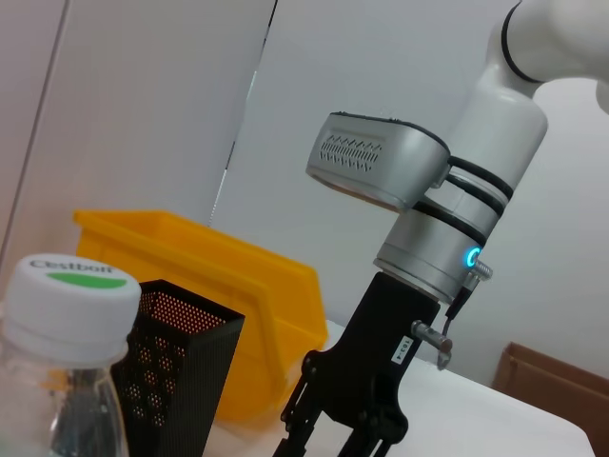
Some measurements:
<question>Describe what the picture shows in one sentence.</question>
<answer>A white and silver robot arm with a black gripper reaches down over a white surface beside a yellow plastic bin, a black mesh holder and a clear bottle with a white cap.</answer>
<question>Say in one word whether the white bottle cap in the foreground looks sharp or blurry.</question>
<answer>Blurry</answer>
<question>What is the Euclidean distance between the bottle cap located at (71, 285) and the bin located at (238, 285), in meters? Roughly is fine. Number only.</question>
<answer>0.30</answer>
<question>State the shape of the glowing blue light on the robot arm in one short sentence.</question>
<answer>The blue light is shaped like a ring.</answer>
